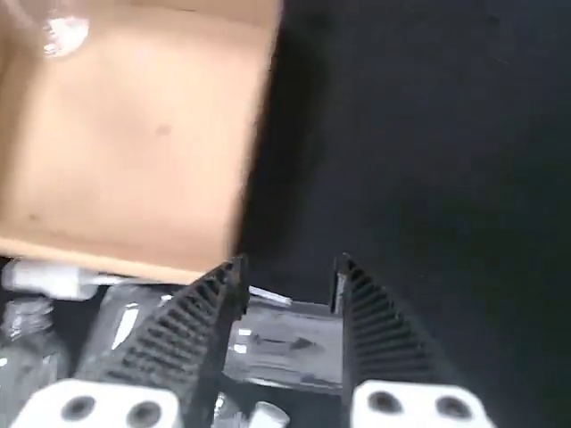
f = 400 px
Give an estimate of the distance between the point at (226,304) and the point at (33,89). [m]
0.193
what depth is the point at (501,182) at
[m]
0.221
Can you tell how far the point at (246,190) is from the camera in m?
0.225
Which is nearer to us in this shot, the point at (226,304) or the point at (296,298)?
point at (226,304)
